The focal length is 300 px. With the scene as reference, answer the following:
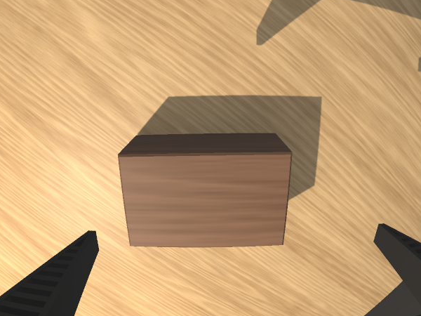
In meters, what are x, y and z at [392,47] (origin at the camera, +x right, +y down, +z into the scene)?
(0.128, -0.077, 0.177)

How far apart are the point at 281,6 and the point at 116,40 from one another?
10.7 cm

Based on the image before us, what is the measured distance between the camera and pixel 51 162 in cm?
20.2

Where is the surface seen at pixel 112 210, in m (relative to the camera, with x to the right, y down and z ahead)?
(-0.072, 0.039, 0.214)

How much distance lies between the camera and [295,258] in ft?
0.746

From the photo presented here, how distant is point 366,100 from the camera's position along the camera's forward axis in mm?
189

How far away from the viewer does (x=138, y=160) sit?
15.4 centimetres

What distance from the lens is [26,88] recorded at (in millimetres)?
185

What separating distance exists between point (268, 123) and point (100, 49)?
4.71 inches

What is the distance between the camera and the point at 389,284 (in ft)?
0.790

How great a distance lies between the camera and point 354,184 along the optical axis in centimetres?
20.8

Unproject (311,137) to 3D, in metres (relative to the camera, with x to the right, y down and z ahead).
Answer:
(0.068, -0.014, 0.197)

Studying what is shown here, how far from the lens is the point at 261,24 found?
6.90 inches

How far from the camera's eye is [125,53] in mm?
180
